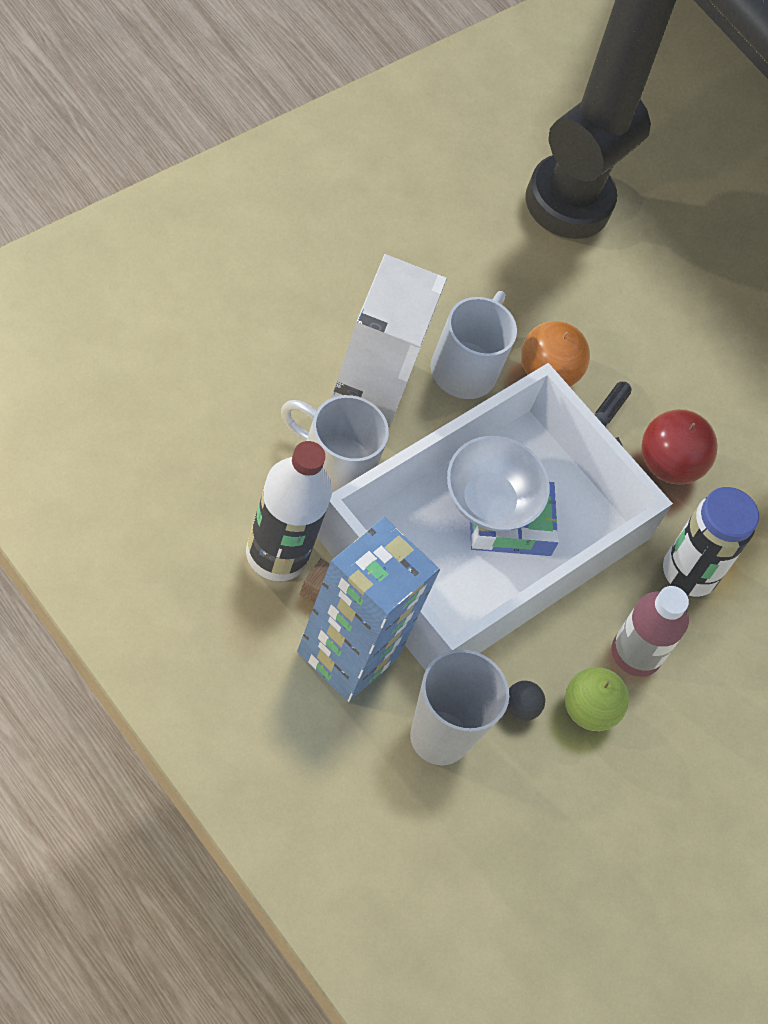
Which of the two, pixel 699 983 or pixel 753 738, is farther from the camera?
pixel 753 738

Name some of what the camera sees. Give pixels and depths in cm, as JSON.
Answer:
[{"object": "ball", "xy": [525, 700], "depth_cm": 208.6}]

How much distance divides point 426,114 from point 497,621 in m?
0.69

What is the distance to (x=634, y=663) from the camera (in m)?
2.15

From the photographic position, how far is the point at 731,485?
230.4cm

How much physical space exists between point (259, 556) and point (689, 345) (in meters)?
0.58

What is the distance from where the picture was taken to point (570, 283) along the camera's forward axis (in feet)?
7.85

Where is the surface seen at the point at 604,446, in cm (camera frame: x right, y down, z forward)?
(22.8, -6.8, 221.4)

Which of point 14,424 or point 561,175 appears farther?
point 561,175

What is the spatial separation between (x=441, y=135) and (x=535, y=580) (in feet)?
1.89

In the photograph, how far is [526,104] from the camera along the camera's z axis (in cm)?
251.0

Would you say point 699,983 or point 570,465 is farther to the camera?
point 570,465

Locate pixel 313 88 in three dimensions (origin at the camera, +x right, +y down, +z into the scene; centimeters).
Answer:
(-11.7, -70.4, 356.0)

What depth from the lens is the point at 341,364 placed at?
7.481 ft

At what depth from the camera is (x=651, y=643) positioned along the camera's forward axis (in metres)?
2.10

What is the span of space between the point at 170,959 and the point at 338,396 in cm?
97.0

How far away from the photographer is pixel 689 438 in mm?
2233

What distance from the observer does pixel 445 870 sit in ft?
6.64
